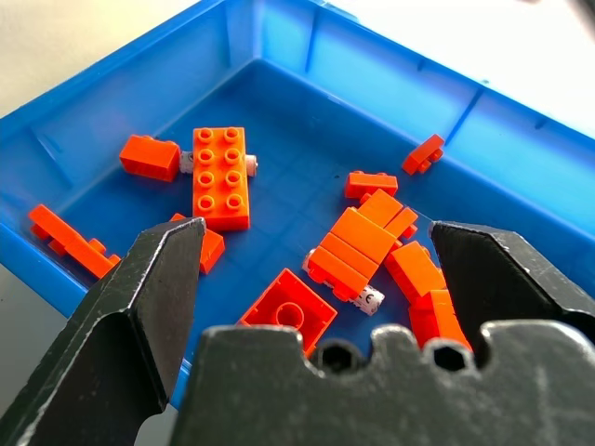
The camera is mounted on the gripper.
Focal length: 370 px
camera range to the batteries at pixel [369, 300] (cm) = 18
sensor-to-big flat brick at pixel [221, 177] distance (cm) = 20
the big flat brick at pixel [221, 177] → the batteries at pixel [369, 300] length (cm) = 10
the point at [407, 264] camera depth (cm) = 19
